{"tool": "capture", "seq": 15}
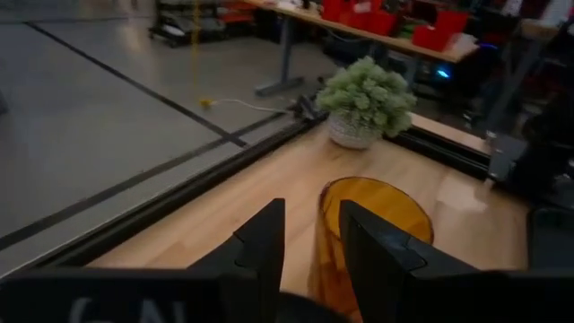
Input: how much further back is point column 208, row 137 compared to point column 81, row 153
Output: 0.35 meters.
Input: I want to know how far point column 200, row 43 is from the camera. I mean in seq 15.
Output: 3.90 meters.
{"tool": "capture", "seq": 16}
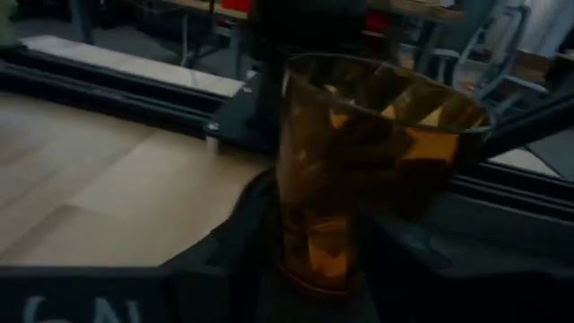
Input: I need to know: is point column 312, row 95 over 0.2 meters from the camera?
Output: No.
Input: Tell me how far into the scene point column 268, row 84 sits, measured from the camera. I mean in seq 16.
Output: 0.25 meters.
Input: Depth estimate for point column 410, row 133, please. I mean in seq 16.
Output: 0.11 meters.
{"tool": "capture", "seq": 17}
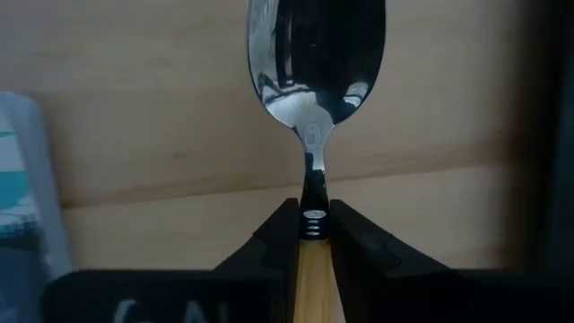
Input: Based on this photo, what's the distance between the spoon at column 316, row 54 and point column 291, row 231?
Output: 0.06 meters.
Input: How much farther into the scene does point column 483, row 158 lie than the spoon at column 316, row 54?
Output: 0.07 meters.
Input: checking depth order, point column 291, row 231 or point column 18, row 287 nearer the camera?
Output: Point column 291, row 231.
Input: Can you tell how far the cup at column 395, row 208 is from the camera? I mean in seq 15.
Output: 0.24 meters.
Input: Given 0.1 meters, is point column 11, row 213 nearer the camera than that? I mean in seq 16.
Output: No.
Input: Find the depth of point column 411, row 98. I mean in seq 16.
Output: 0.17 meters.
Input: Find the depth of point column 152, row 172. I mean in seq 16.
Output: 0.24 meters.
